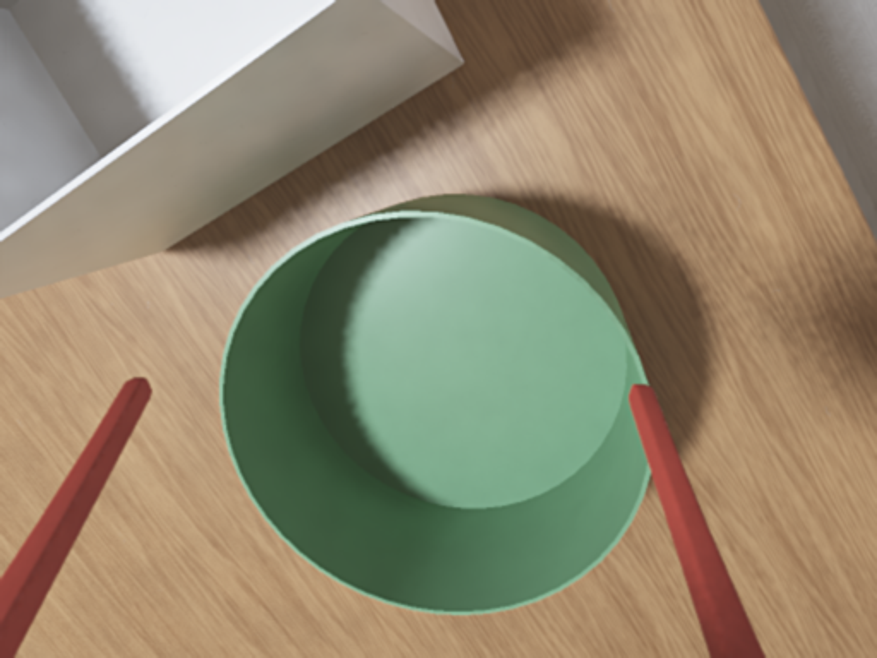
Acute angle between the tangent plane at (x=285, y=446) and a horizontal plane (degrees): 89
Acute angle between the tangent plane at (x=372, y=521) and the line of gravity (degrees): 1
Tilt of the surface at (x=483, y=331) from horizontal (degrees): 0
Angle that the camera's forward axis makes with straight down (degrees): 21
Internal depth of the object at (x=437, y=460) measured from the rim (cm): 9.7
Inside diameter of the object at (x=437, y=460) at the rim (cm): 22.0
